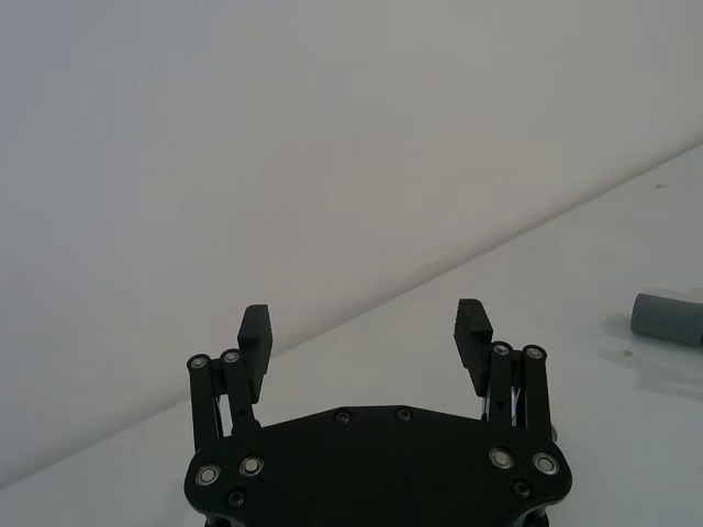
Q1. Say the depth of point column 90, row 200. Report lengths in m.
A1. about 0.330 meters

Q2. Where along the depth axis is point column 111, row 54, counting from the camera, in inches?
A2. about 11.8 inches

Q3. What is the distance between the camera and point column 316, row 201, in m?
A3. about 0.410 meters

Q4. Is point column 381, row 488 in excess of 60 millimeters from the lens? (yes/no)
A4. yes

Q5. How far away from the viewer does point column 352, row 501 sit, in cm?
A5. about 9.4 centimeters

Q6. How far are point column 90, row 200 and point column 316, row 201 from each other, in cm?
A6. about 18.7 centimeters

